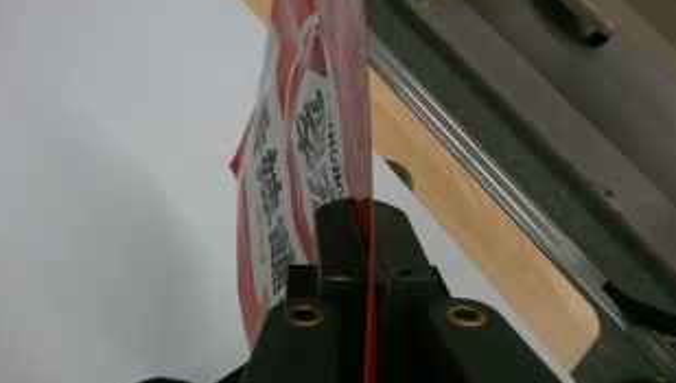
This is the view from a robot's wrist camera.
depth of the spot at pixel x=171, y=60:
0.5 m
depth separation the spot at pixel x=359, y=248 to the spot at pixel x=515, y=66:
1.5 m
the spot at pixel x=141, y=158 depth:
0.4 m
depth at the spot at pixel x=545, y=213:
1.3 m
